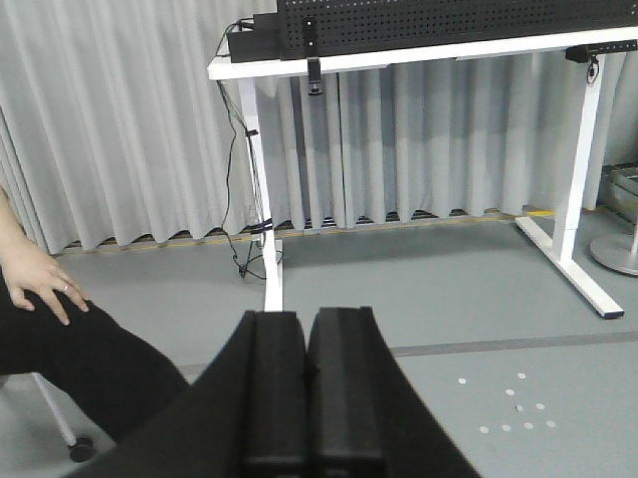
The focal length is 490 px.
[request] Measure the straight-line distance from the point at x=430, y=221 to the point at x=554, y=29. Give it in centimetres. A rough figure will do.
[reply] About 108 cm, straight-line.
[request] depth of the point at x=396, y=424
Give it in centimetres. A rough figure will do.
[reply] It's about 8 cm away.
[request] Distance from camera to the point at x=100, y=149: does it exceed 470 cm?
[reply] no
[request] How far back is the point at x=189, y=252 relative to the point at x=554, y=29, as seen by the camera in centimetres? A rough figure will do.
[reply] About 90 cm.
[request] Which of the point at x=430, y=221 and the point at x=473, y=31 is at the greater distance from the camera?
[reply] The point at x=430, y=221 is the more distant one.
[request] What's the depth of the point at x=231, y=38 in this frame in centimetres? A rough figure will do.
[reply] 117 cm or so.
